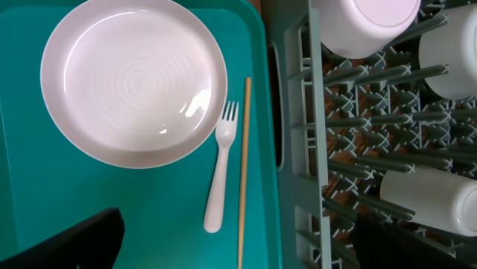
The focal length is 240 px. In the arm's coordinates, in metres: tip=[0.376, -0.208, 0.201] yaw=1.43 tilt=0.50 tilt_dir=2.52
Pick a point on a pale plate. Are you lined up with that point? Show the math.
Pale plate: at (133, 75)
Going straight down, the gripper lands at: (197, 161)
Gap right in the picture: about -0.071 m
Gap up in the picture: about 0.097 m
Picture right, in the arm's axes = (cos(yaw), sin(yaw)) = (cos(1.43), sin(1.43)) = (0.140, 0.990)
Picture up, in the arm's axes = (-sin(yaw), cos(yaw)) = (-0.990, 0.140)
Move = gap right * picture right + gap up * picture up = -0.071 * (0.140, 0.990) + 0.097 * (-0.990, 0.140) = (-0.106, -0.057) m
Goal = tip + move = (0.376, -0.208) + (-0.106, -0.057) = (0.270, -0.265) m
Distance to move = sqrt((-0.106)^2 + (-0.057)^2) = 0.120 m
Lined up (within 0.02 m)? 0.120 >= 0.02, so no
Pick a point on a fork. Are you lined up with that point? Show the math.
Fork: at (226, 129)
Going straight down, the gripper lands at: (197, 161)
Gap right in the picture: about 0.034 m
Gap up in the picture: about 0.037 m
Picture right, in the arm's axes = (cos(yaw), sin(yaw)) = (cos(1.43), sin(1.43)) = (0.140, 0.990)
Picture up, in the arm's axes = (-sin(yaw), cos(yaw)) = (-0.990, 0.140)
Move = gap right * picture right + gap up * picture up = 0.034 * (0.140, 0.990) + 0.037 * (-0.990, 0.140) = (-0.032, 0.039) m
Goal = tip + move = (0.376, -0.208) + (-0.032, 0.039) = (0.344, -0.169) m
Distance to move = sqrt((-0.032)^2 + 0.039^2) = 0.050 m
Lined up (within 0.02 m)? 0.050 >= 0.02, so no
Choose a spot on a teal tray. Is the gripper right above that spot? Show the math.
Teal tray: at (60, 186)
Going straight down, the gripper lands at: (197, 161)
Gap right in the picture: about -0.146 m
Gap up in the picture: about -0.025 m
Picture right, in the arm's axes = (cos(yaw), sin(yaw)) = (cos(1.43), sin(1.43)) = (0.140, 0.990)
Picture up, in the arm's axes = (-sin(yaw), cos(yaw)) = (-0.990, 0.140)
Move = gap right * picture right + gap up * picture up = -0.146 * (0.140, 0.990) + (-0.025) * (-0.990, 0.140) = (0.004, -0.148) m
Goal = tip + move = (0.376, -0.208) + (0.004, -0.148) = (0.380, -0.356) m
Distance to move = sqrt(0.004^2 + (-0.148)^2) = 0.148 m
Lined up (within 0.02 m)? 0.148 >= 0.02, so no
